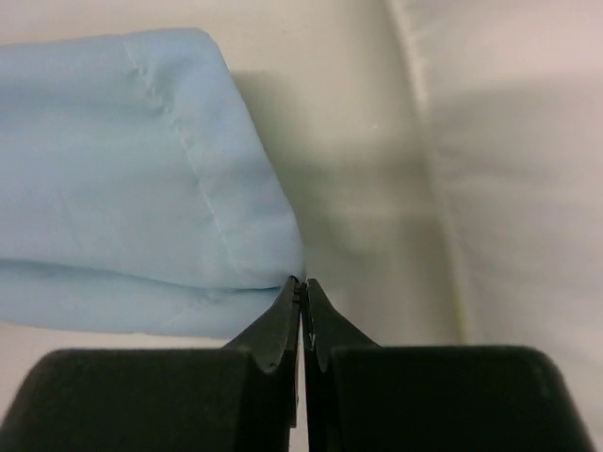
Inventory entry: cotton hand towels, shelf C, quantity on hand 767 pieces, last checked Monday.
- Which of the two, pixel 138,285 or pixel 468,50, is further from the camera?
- pixel 138,285
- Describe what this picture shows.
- A black gripper is at the edge of a folded light blue cloth on a pale surface, with a soft-looking white item off to the right.
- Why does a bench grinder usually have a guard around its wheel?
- The guard helps protect the user from sparks and from flying pieces if the wheel breaks.
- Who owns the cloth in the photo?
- The photo can't tell me that.
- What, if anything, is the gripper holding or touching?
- Its tips appear to be pinching or touching the corner of the light blue cloth.
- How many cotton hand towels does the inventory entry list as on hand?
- 767 pieces
